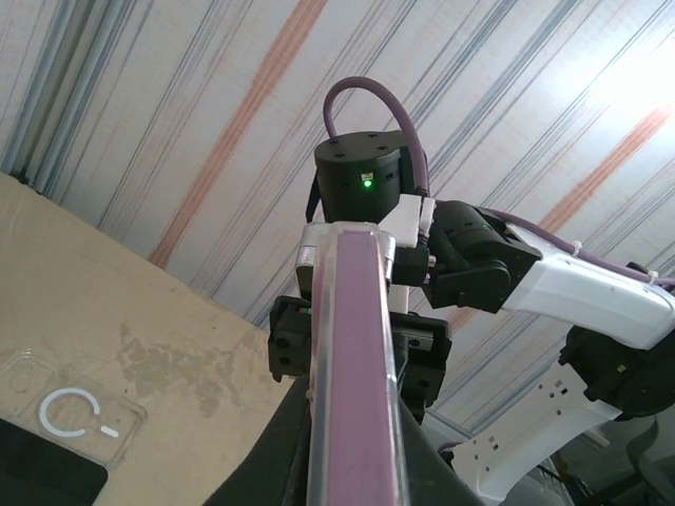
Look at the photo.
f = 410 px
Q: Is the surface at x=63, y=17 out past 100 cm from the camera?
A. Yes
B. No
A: B
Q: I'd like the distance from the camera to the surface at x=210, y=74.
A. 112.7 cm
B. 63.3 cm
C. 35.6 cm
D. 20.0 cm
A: B
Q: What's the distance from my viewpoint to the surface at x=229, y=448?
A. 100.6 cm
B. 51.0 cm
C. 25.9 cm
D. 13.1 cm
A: B
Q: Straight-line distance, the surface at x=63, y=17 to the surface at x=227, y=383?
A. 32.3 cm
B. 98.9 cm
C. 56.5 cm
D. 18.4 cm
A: C
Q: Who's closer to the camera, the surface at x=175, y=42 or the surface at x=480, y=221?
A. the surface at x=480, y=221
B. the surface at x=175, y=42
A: A
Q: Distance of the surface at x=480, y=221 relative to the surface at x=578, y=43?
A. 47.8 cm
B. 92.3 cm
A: A
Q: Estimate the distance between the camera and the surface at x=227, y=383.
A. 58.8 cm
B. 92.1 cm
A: A
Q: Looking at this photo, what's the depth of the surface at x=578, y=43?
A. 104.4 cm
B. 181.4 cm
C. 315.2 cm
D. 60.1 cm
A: D
